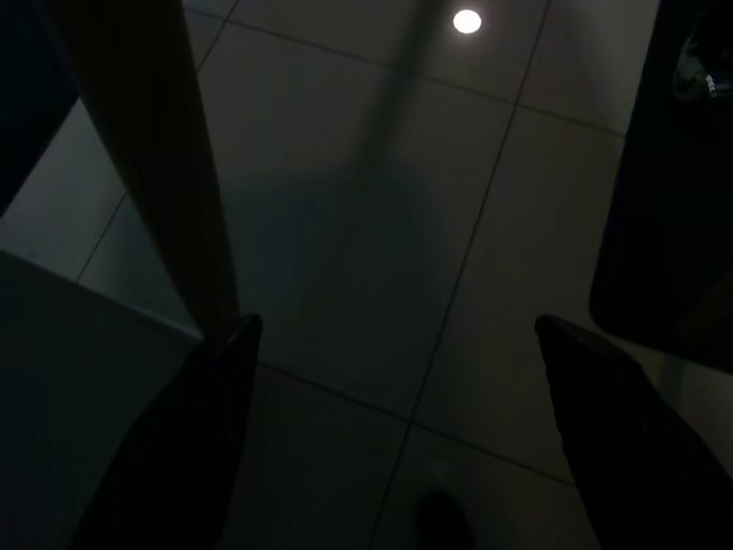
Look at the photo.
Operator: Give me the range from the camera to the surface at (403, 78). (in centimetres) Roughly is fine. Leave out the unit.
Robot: 85
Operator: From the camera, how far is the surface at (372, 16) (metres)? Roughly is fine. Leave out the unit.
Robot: 0.88
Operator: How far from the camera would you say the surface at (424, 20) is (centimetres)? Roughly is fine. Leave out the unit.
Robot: 88
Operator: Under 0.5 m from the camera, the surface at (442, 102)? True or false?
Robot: False
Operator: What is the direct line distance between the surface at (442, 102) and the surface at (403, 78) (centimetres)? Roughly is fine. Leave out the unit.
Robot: 9
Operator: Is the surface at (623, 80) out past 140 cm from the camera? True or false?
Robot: False
